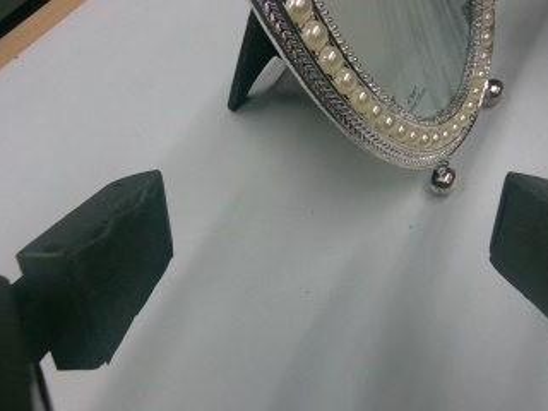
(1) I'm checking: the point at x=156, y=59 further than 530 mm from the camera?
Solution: Nope
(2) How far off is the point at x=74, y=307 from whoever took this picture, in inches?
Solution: I'd say 2.6 in.
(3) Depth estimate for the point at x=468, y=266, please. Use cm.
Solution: 13.6 cm, roughly.
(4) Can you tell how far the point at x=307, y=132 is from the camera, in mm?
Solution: Depth: 193 mm.
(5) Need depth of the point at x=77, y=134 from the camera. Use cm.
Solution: It's about 24.0 cm away.
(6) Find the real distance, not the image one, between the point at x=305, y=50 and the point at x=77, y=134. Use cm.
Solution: Straight line: 18.9 cm.
